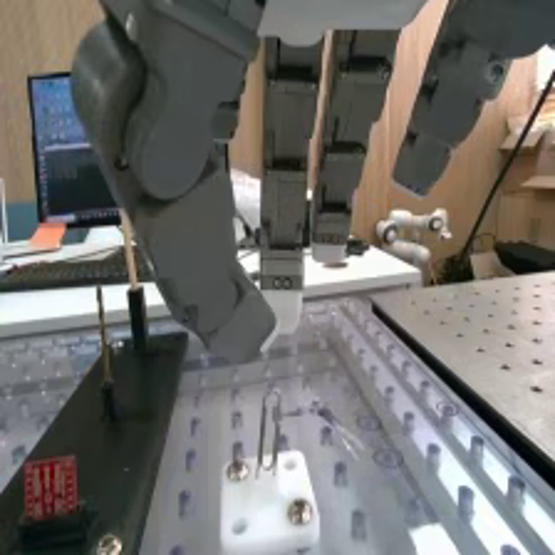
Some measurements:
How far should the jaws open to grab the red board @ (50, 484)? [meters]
0.019m
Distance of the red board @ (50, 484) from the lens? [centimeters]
13.7cm
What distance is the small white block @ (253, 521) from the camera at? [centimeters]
13.5cm
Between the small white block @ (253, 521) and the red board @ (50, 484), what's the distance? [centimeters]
8.3cm
